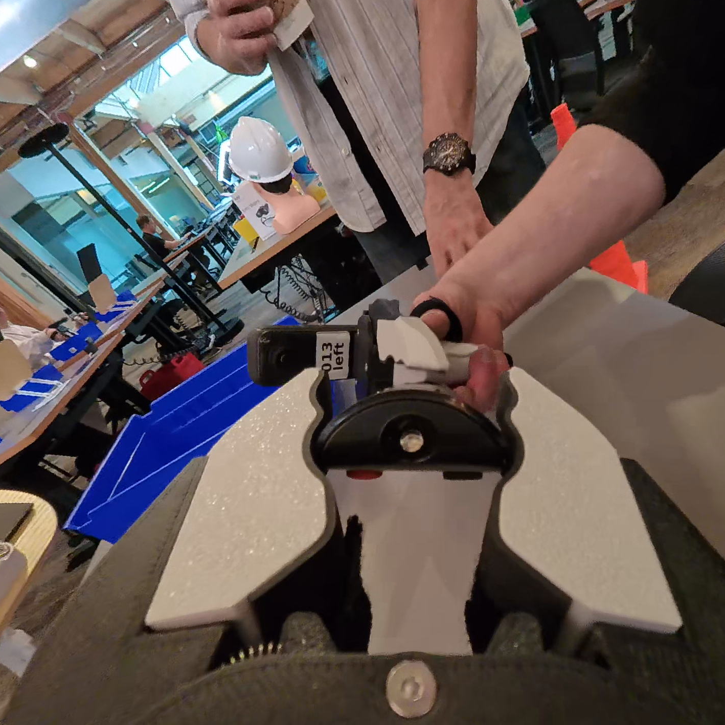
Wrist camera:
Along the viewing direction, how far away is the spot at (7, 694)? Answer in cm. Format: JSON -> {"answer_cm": 183.6}
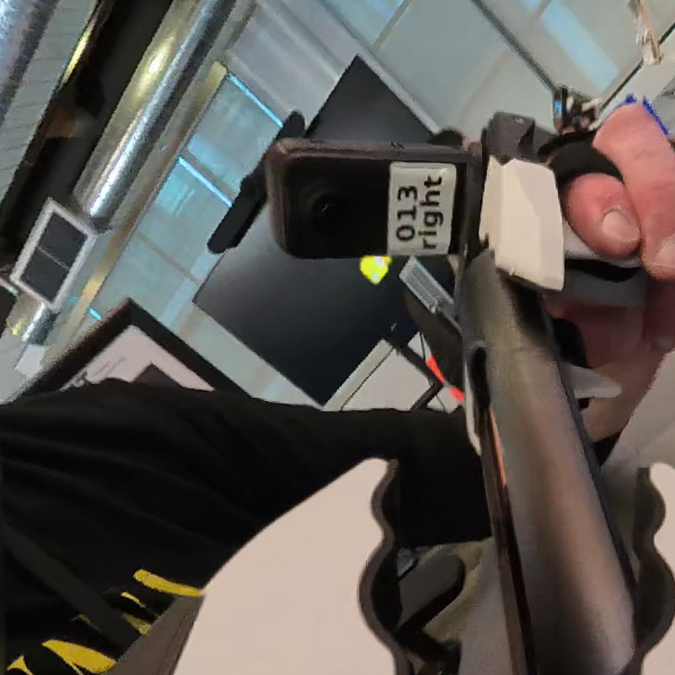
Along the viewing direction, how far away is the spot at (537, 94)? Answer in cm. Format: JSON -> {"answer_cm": 489.3}
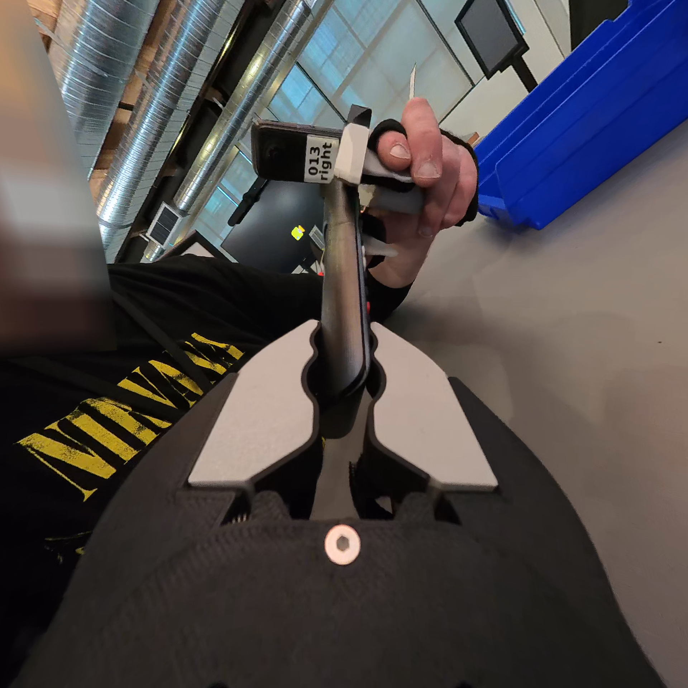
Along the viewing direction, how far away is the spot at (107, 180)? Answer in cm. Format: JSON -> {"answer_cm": 305.0}
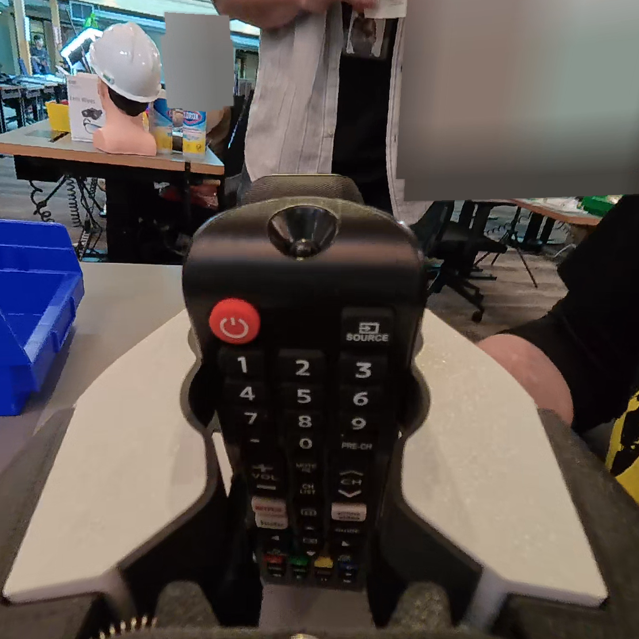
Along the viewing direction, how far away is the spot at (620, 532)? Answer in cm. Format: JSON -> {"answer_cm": 6.7}
